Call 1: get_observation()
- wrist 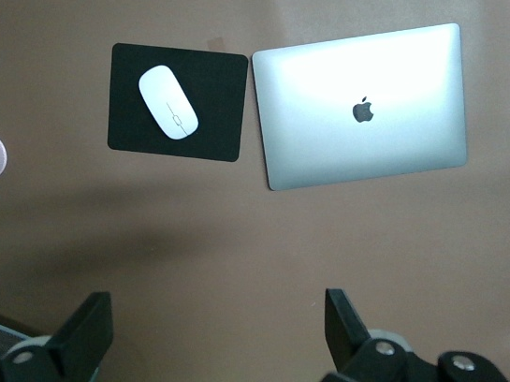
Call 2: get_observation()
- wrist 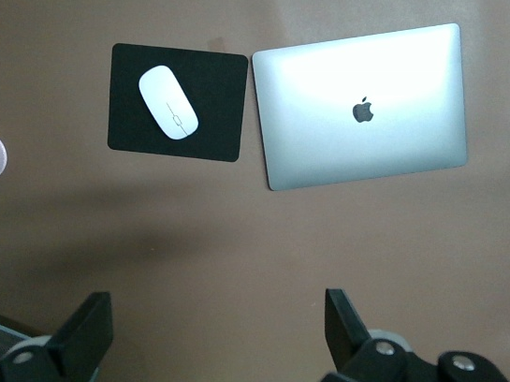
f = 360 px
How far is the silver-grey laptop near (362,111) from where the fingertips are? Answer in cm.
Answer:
Looks like 44.0 cm.
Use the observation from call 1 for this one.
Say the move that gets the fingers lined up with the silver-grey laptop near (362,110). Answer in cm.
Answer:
Shift it 18.7 cm to the right and 10.5 cm up.
